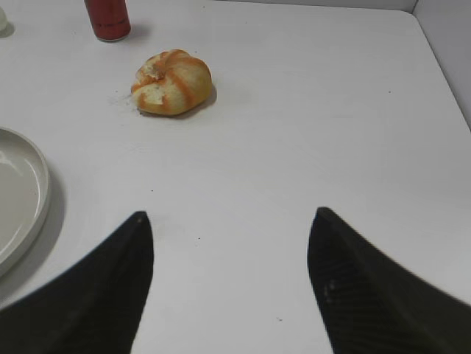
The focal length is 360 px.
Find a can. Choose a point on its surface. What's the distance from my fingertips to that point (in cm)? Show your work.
Where the fingertips would meet: pixel (233, 239), depth ~ 12.1 cm
Can: pixel (107, 19), depth ~ 52.2 cm
Forward = object depth - fingertip depth = 52.2 - 12.1 = 40.1 cm
Right of the fingertips ~ -18.5 cm
Down from the fingertips ~ -23.2 cm
Distance = sqrt(forward**2 + right**2 + down**2) = sqrt(40.1**2 + (-18.5)**2 + (-23.2)**2) = 49.9 cm
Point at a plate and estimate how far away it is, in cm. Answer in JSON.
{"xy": [29, 192], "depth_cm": 37.8}
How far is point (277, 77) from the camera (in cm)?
48.8
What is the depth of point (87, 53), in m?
0.537
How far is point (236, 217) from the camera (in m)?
0.359
